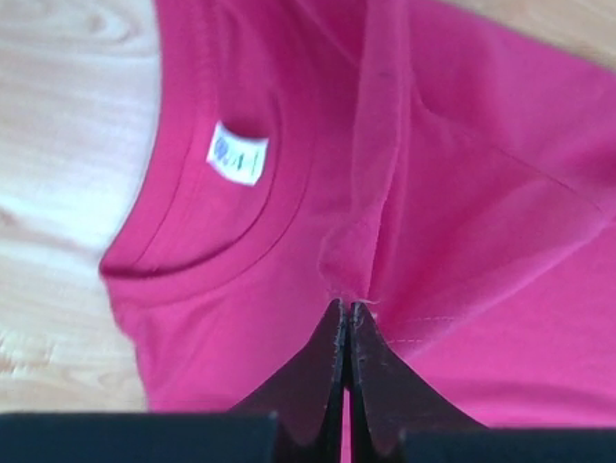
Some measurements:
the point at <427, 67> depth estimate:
299 millimeters
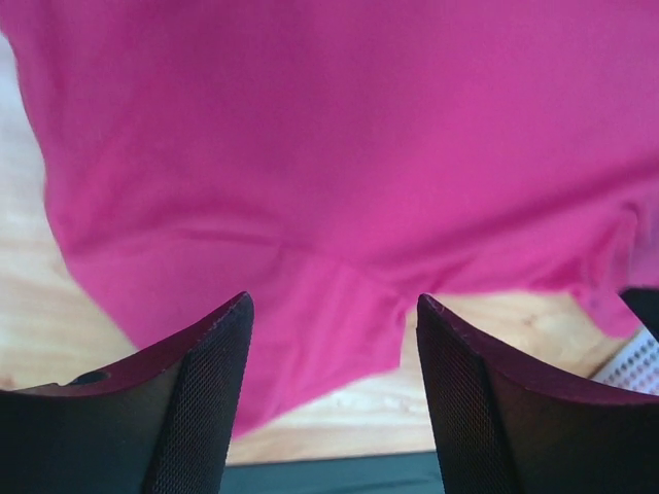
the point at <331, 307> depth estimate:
262 millimeters
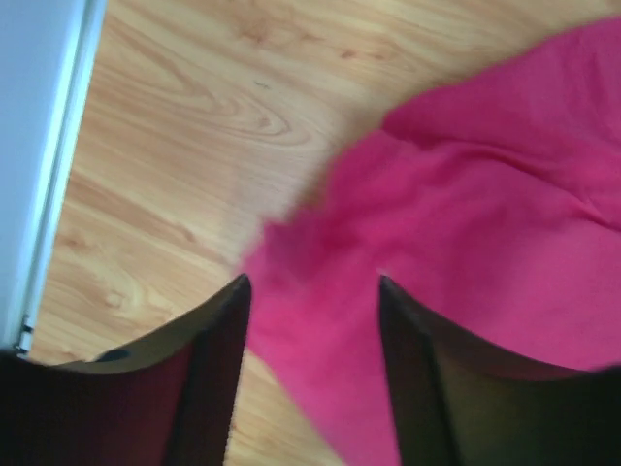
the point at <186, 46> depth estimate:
284 millimeters
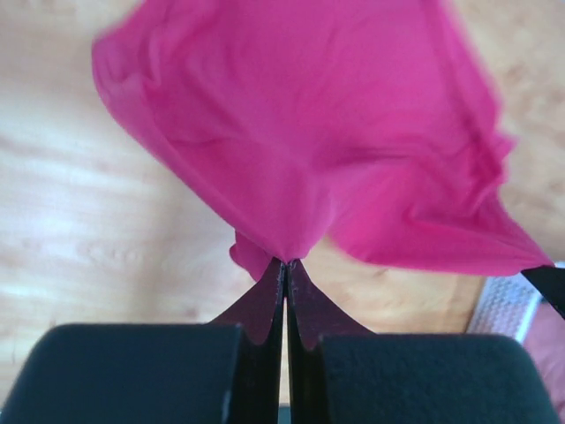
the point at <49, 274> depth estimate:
319 millimeters
